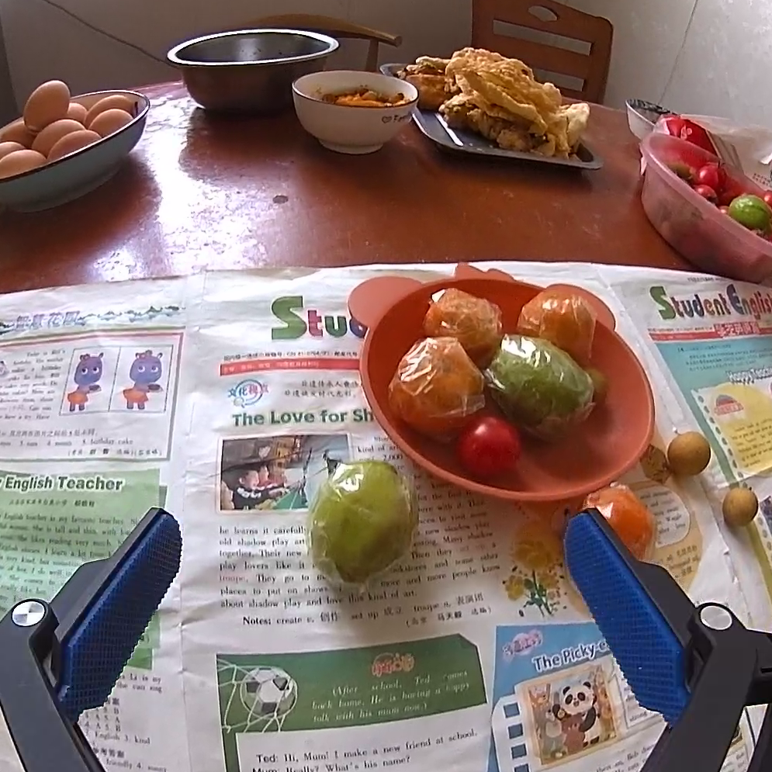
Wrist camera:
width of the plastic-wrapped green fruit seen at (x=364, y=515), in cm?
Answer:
3.8 centimetres
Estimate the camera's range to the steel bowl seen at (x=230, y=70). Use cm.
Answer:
37.3 centimetres
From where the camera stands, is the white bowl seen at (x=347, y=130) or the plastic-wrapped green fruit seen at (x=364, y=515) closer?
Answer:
the plastic-wrapped green fruit
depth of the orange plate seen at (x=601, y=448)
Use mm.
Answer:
229 millimetres
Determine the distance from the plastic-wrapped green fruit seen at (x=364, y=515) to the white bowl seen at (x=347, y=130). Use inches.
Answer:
13.0 inches
